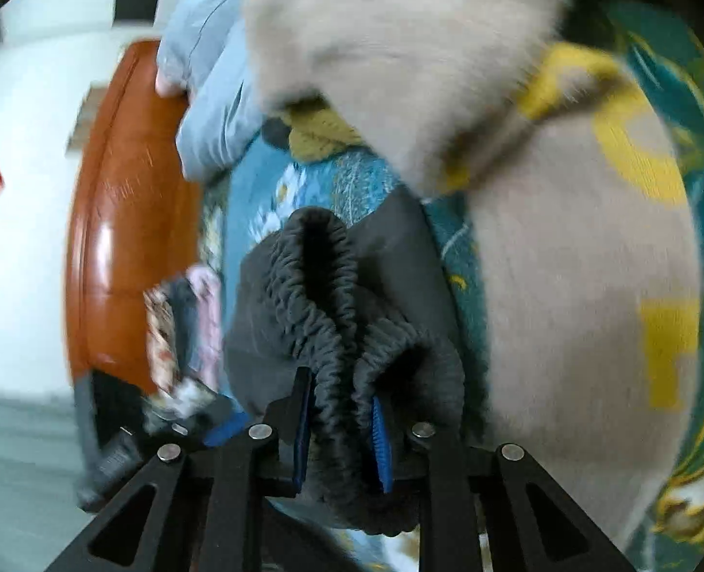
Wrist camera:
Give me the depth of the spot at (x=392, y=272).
0.148 meters
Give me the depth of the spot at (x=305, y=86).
0.172 meters
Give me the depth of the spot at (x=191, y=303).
0.616 meters
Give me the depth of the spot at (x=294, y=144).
0.272 meters
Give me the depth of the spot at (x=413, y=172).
0.107 meters
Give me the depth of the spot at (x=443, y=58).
0.076 meters
